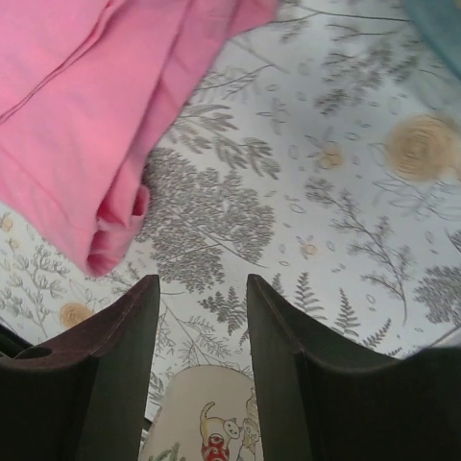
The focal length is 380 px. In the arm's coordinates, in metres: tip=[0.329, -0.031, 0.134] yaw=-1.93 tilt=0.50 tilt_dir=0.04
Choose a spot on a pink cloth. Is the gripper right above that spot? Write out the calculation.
Pink cloth: at (46, 100)
Spot straight below the gripper: (242, 191)
Error right in the picture: about -0.127 m
Error up in the picture: about 0.059 m
Picture right, in the arm's axes = (cos(yaw), sin(yaw)) = (cos(-1.93), sin(-1.93)) = (-0.352, -0.936)
Picture up, in the arm's axes = (-sin(yaw), cos(yaw)) = (0.936, -0.352)
Move = error right * picture right + error up * picture up = -0.127 * (-0.352, -0.936) + 0.059 * (0.936, -0.352) = (0.100, 0.098) m
New position = tip + move = (0.329, -0.031) + (0.100, 0.098) = (0.429, 0.067) m
Length of the move = sqrt(0.100^2 + 0.098^2) = 0.140 m
Lined up (within 0.02 m)? 0.140 >= 0.02, so no
